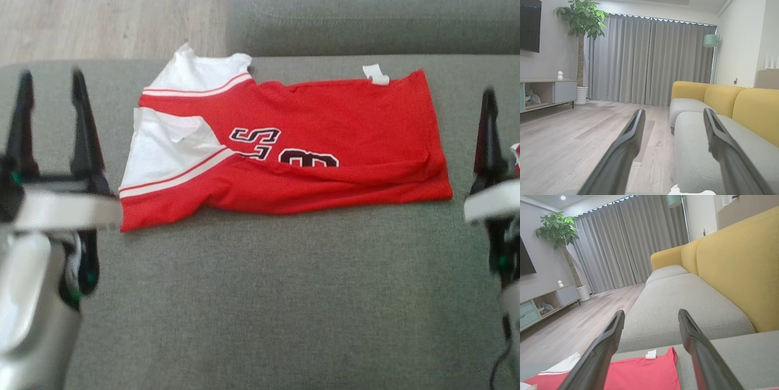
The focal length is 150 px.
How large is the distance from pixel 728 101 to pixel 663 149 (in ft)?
2.943

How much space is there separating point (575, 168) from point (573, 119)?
49.06 inches

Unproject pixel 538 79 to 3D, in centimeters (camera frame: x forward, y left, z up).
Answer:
(215.8, 143.8, 23.5)

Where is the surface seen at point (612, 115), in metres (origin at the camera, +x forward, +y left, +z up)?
(2.522, 0.590, -0.297)

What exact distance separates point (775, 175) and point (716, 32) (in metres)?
3.634

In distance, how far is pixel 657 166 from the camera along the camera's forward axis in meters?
1.133

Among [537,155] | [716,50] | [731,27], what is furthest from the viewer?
[716,50]

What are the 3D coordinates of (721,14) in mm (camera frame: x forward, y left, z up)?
(3129, -1586, 1854)

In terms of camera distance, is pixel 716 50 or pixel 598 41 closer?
pixel 716 50

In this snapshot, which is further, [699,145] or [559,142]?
[559,142]

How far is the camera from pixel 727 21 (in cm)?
270.4

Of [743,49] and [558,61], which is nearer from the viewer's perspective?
[743,49]

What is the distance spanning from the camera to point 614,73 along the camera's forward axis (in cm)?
376.2

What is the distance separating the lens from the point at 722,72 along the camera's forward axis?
275.3cm

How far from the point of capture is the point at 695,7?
3.271m

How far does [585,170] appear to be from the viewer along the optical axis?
106.6 cm

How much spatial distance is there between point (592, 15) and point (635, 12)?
1099mm

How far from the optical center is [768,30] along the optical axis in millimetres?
1545

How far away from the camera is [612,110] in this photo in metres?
2.924

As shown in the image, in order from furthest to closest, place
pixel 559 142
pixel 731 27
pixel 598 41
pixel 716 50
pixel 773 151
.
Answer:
pixel 598 41 > pixel 716 50 > pixel 731 27 > pixel 559 142 > pixel 773 151

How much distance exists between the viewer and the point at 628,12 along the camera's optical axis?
356.9cm

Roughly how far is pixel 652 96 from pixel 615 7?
86.80 inches

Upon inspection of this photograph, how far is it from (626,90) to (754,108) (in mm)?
3028
